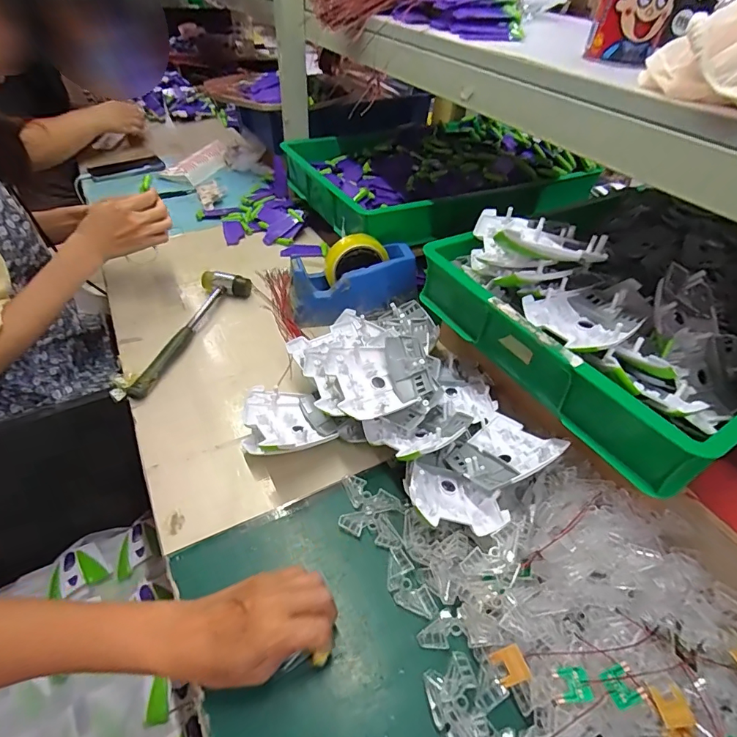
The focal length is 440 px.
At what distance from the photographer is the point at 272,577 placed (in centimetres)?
36.8

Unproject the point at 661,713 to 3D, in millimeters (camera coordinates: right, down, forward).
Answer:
(219, 257, 325)

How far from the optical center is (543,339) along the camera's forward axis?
0.42m

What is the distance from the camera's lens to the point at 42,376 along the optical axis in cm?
65.9

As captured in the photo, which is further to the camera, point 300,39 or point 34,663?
point 300,39

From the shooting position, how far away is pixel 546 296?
474mm

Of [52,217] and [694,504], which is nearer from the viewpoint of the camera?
[694,504]

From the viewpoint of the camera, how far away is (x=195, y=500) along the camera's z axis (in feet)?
1.53

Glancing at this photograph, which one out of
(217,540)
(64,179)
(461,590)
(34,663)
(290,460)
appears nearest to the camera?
(34,663)

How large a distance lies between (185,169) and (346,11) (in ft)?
2.08

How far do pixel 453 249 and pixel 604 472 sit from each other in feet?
1.02

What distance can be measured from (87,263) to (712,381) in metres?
0.80

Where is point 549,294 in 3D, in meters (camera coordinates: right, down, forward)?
(0.197, -0.080, 0.473)

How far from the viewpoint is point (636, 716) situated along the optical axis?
12.71 inches

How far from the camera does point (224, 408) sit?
1.859 ft

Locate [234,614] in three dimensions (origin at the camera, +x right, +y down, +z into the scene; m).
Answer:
(-0.104, 0.191, 0.340)

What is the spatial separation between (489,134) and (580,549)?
900 mm

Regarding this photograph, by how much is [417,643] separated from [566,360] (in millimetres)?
287

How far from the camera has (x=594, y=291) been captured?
0.49 metres

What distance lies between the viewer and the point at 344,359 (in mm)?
505

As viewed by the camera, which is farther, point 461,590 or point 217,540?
point 217,540

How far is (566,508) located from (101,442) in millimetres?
654

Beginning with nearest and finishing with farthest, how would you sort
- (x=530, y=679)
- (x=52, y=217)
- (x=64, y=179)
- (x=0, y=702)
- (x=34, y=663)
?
(x=34, y=663)
(x=530, y=679)
(x=0, y=702)
(x=52, y=217)
(x=64, y=179)
